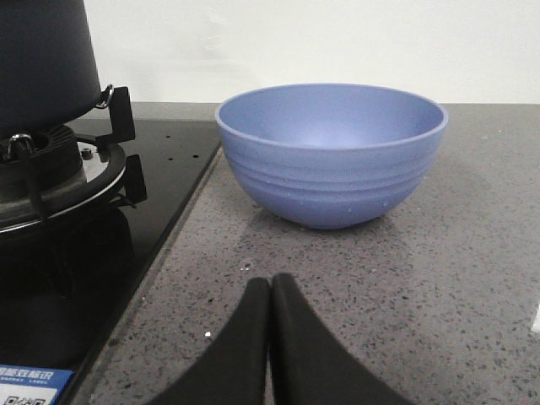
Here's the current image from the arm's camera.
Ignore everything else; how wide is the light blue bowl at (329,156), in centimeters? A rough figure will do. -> 13 cm.
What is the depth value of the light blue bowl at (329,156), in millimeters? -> 212 mm.
